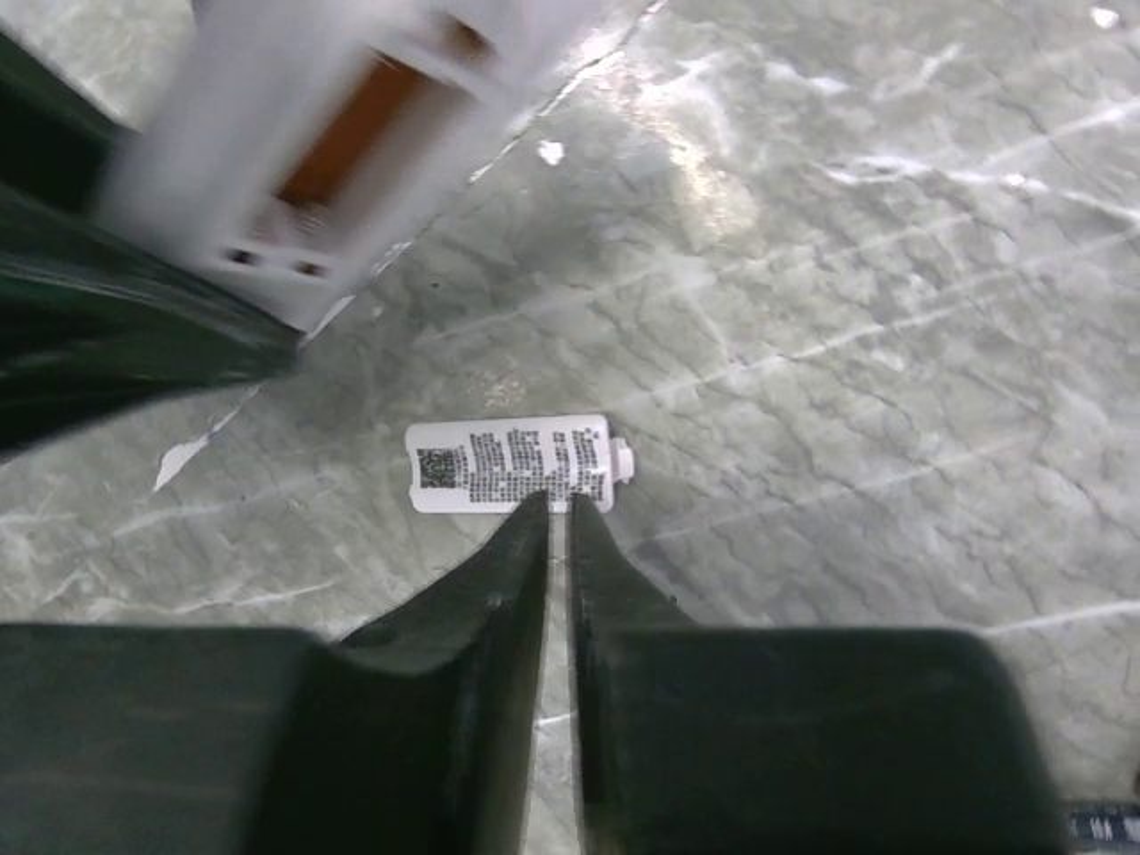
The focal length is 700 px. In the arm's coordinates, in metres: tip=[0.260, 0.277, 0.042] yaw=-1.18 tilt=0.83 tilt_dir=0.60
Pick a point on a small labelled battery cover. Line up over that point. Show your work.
Small labelled battery cover: at (472, 467)
Where the gripper would land: (588, 489)
Error right in the image ≈ -0.031 m
Error up in the image ≈ 0.004 m
Image right, in the arm's axes = (cos(yaw), sin(yaw)) = (cos(-1.18), sin(-1.18)) = (0.381, -0.925)
Image up, in the arm's axes = (-sin(yaw), cos(yaw)) = (0.925, 0.381)
Move = error right × image right + error up × image up = -0.031 × (0.381, -0.925) + 0.004 × (0.925, 0.381) = (-0.008, 0.030) m
Goal = tip + move = (0.260, 0.277) + (-0.008, 0.030) = (0.252, 0.307) m
Distance to move = √((-0.008)² + 0.030²) = 0.031 m
Lined up already (within 0.02 m)? 0.031 ≥ 0.02, so no
